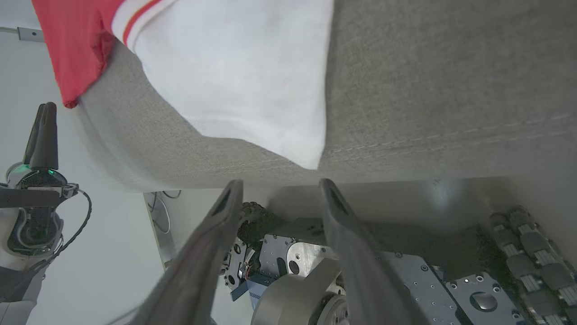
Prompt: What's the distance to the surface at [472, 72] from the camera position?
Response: 6.9 centimeters

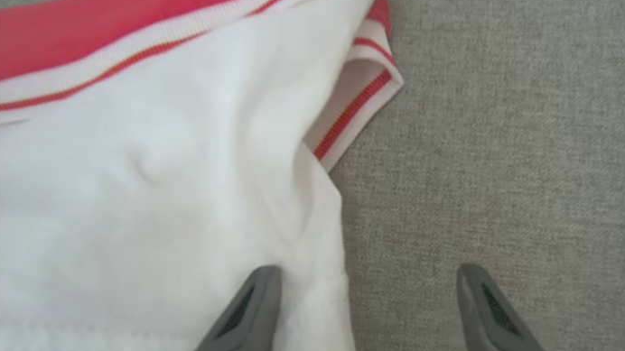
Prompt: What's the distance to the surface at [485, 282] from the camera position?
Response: 9.3 centimeters

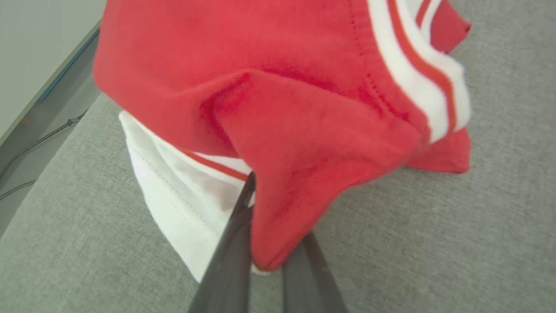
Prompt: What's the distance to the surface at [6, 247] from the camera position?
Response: 11.6 centimeters

